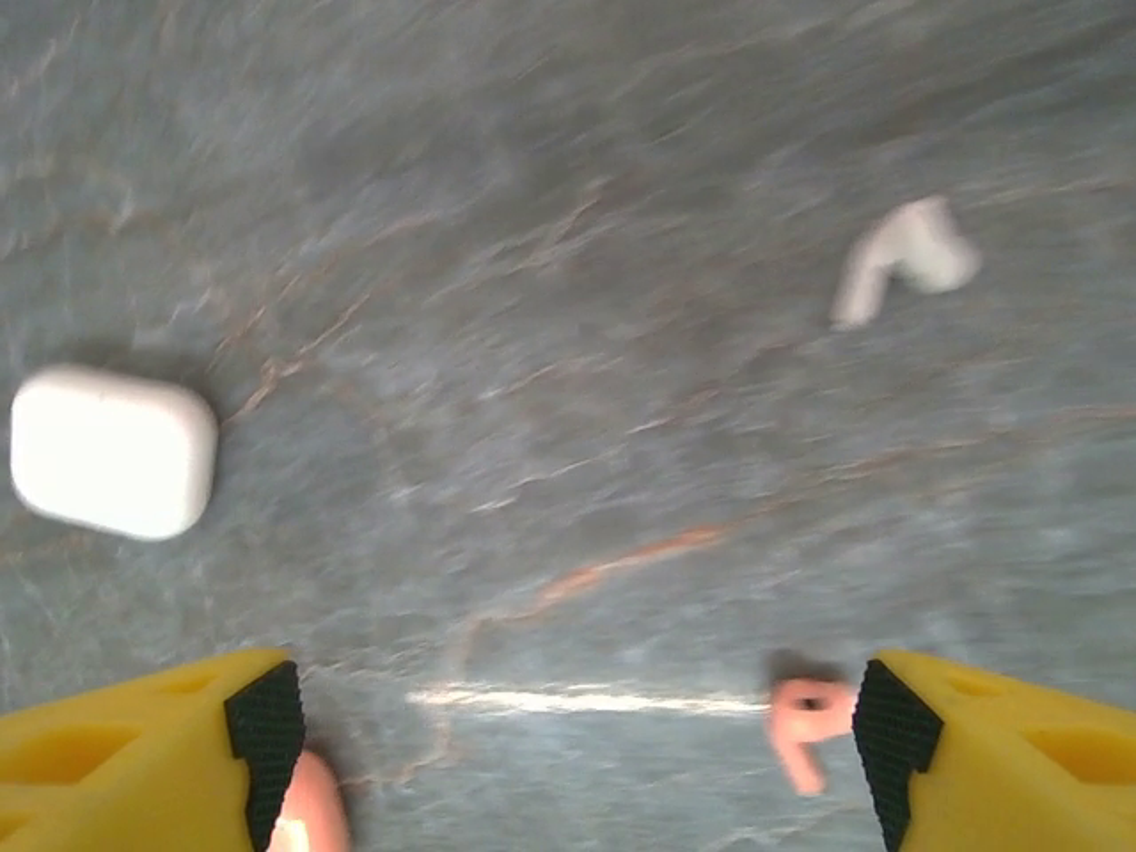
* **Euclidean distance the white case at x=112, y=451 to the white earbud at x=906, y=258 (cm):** 21.5
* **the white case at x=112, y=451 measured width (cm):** 5.7
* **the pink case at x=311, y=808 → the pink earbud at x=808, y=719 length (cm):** 13.9
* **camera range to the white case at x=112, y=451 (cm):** 19.2
